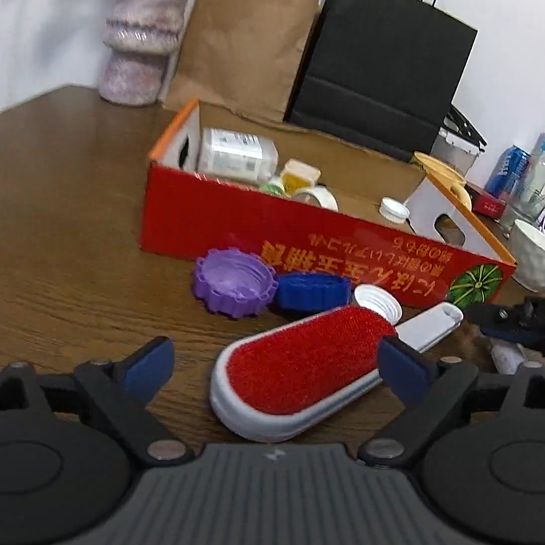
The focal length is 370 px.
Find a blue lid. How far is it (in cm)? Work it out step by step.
Pixel: (302, 291)
Edges: (276, 291), (350, 293)
Apparent size = √((350 − 276)² + (293 − 291)²) = 74 px
Real size ≈ 5.1 cm
Distance from the camera = focal length × real size ÷ apparent size = 370 × 5.1 ÷ 74 = 25.5 cm
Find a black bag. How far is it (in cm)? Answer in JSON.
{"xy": [382, 62], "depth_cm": 53.1}
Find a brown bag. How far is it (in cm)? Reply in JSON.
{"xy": [247, 33], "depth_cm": 54.2}
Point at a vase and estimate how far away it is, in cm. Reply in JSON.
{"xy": [147, 17], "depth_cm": 46.8}
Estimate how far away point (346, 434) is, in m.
0.19
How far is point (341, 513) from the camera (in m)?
0.04
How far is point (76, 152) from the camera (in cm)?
36.6
